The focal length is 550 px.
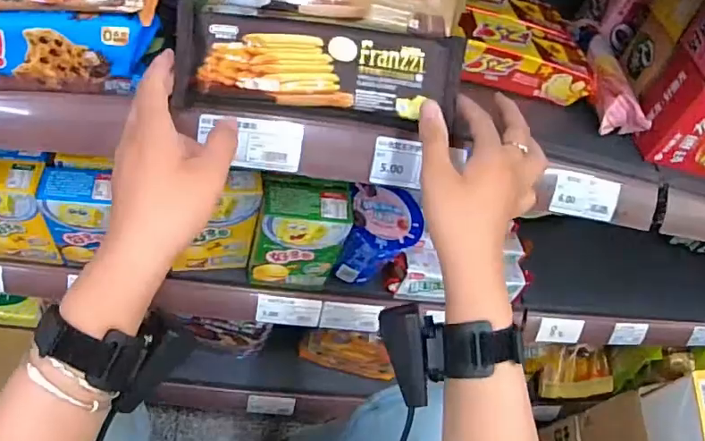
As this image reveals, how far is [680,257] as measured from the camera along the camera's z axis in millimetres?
849

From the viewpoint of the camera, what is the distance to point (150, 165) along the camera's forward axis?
0.286 meters

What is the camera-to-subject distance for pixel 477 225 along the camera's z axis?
347 mm

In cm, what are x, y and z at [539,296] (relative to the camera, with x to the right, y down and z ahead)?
(27.2, 10.4, 76.2)

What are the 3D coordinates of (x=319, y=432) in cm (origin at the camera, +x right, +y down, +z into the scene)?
(-4.4, 32.9, 81.6)

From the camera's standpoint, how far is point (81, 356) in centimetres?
25.9

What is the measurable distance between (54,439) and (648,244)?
0.871m

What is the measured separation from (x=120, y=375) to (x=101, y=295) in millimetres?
48

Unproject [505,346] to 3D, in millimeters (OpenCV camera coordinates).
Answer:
(100, 78, 339)

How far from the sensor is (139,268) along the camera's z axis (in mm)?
279

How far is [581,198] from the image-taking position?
47.9cm

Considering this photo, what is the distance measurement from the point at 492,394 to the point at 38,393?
27.1cm

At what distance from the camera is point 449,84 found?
41.5 centimetres

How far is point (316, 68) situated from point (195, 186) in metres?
0.132

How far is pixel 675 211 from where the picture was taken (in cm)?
51.0

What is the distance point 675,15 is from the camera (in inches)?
18.63
